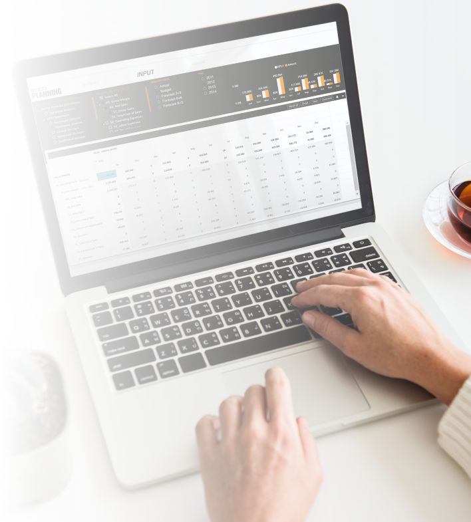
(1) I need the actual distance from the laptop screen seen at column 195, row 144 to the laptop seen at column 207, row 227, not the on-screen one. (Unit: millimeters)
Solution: around 79 mm
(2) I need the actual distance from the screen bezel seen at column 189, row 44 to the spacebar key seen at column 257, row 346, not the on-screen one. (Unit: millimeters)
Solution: around 282 mm
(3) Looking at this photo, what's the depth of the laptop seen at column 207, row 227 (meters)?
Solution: around 0.706 m
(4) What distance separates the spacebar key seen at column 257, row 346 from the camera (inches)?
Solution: around 25.3 in
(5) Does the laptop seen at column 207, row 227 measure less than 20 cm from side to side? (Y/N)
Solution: N
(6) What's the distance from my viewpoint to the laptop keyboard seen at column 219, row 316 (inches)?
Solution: around 25.9 in
